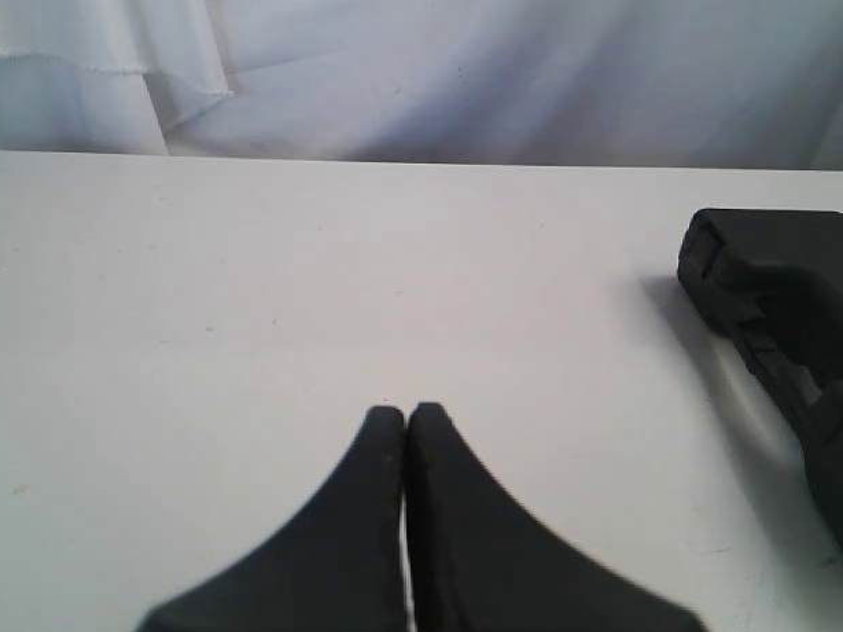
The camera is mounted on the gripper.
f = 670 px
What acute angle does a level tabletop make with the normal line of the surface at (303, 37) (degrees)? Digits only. 0
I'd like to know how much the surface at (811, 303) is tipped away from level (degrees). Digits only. 77
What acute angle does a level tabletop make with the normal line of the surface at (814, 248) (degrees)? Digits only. 86
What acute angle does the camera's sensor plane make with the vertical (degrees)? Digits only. 35
